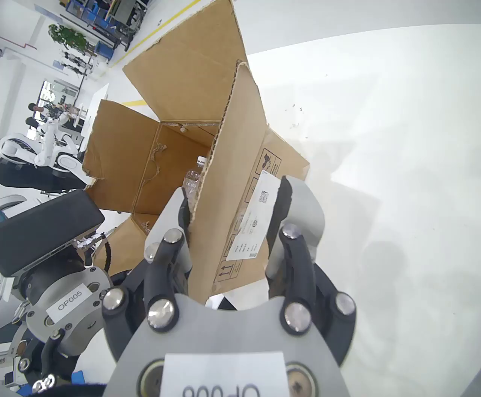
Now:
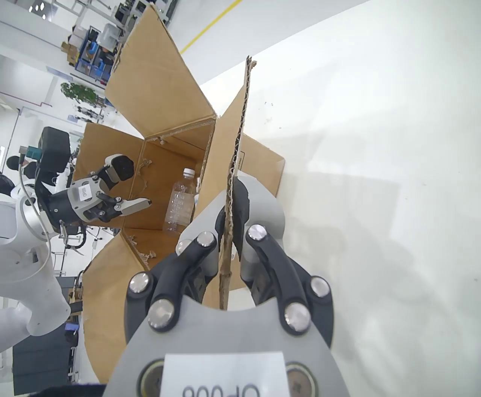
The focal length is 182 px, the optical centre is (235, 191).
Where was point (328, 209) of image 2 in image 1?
[345, 221]
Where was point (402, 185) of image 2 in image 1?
[418, 213]
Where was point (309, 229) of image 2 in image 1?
[324, 234]
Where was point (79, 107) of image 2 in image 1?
[66, 53]
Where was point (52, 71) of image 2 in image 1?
[40, 11]
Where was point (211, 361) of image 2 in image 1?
on the gripper
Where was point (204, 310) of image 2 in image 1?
on the gripper
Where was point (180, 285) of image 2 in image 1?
on the gripper
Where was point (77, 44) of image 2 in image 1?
out of view
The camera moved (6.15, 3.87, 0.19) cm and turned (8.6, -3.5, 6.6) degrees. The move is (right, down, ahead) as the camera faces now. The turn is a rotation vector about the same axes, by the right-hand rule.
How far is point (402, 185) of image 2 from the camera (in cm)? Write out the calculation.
Match in image 1: (418, 213)
Lens distortion: too large to triangulate
Estimated depth ≈ 19.4 cm
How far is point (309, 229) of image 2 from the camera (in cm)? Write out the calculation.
Match in image 1: (324, 234)
Lens distortion: small
With the camera's turn undone = (324, 234) rotated by (-8.6, 3.5, -6.6) degrees = (349, 254)
Parallax in x = 349 - 309 = 40 px
Pixels from centre = 349 - 235 = 114 px
Depth = (focal length * move right - pixels from centre * move ahead) / parallax = (182 * 6.15 - 114 * 0.19) / 40 = (1119.3 - 21.66) / 40 = 1097.64 / 40 = 27.4 cm
